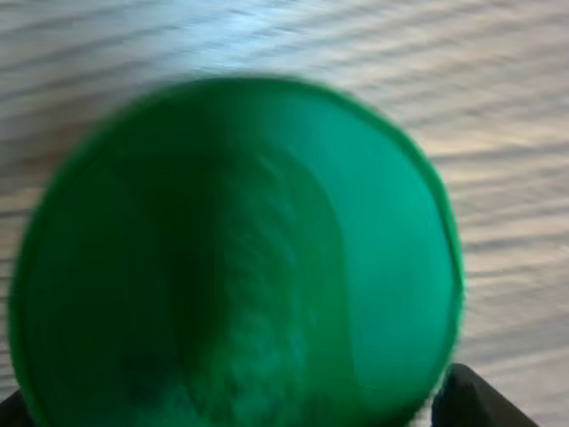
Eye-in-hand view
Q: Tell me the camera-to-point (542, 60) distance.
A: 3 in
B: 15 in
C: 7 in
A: C
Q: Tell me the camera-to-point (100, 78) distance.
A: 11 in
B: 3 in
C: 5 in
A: C
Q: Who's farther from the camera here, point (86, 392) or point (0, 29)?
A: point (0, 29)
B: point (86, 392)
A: A
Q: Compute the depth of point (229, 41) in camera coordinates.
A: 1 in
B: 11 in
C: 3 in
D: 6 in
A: D
